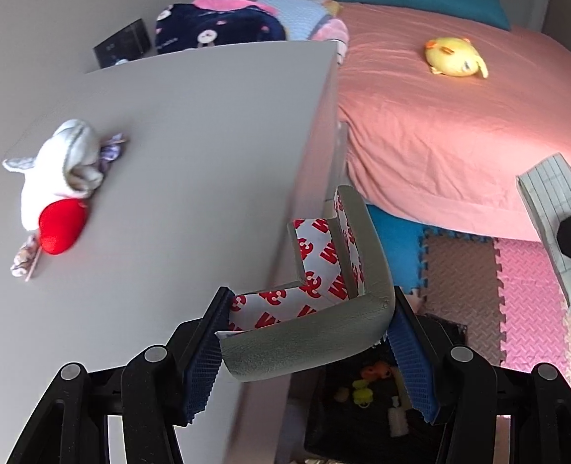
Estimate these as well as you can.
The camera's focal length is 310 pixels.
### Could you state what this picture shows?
The picture shows a black gripper holding a grey angled piece beside a grey table, with a pink-sheeted bed and foam floor mats in the background.

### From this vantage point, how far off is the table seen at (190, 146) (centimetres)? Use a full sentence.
From the viewpoint of this photo, the table seen at (190, 146) is 24 centimetres away.

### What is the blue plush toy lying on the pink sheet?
The plush toy is yellow, not blue.

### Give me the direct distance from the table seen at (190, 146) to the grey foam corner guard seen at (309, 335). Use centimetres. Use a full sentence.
The 3D distance between the table seen at (190, 146) and the grey foam corner guard seen at (309, 335) comes to 20 centimetres.

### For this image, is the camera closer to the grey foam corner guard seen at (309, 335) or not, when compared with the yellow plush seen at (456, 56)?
Yep

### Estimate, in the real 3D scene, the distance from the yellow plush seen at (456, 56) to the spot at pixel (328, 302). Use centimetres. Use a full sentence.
As the crow flies, the yellow plush seen at (456, 56) to the spot at pixel (328, 302) is 100 centimetres.

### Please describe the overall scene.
A black gripper holds a grey L-shaped piece with red and white patterned backing near the edge of a grey tabletop. A white plush item with a red part lies on the left of the table, and patterned fabric items and a dark box sit at its far end. To the right are a surface covered with a pink sheet, a yellow plush toy, foam floor mats and a dark container holding small objects.

